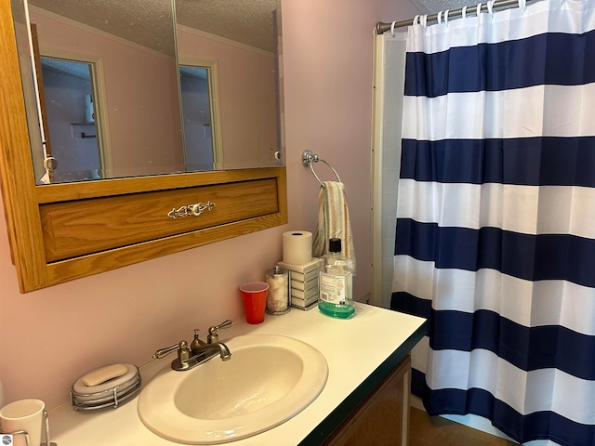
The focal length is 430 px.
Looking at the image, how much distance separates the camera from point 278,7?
4.16ft

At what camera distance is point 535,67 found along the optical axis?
1.48m

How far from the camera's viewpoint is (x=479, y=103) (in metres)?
1.60

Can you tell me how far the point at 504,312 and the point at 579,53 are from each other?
97 centimetres

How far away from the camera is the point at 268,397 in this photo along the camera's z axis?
1144 mm

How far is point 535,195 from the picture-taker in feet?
5.02

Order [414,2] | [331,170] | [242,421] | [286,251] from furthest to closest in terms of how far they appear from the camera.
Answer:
[414,2], [331,170], [286,251], [242,421]

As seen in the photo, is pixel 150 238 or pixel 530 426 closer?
pixel 150 238

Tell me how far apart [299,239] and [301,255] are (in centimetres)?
5

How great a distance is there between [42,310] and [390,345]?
84 cm

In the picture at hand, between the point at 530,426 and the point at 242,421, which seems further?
the point at 530,426

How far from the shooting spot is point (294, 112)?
1.47 meters

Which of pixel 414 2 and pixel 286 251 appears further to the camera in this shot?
pixel 414 2

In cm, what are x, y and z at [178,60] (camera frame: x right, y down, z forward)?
(-29, -39, 102)

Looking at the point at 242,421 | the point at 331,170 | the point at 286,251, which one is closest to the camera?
the point at 242,421

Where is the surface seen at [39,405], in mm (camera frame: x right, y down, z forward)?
(-461, 326, 759)

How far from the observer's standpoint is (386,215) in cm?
196

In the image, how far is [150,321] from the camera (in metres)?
1.07

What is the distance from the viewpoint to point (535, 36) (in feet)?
4.82

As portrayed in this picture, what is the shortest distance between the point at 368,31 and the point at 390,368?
139cm

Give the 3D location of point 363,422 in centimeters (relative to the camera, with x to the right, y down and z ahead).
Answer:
(16, 49, 104)

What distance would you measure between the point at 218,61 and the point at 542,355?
5.19ft

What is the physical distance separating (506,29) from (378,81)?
524 millimetres
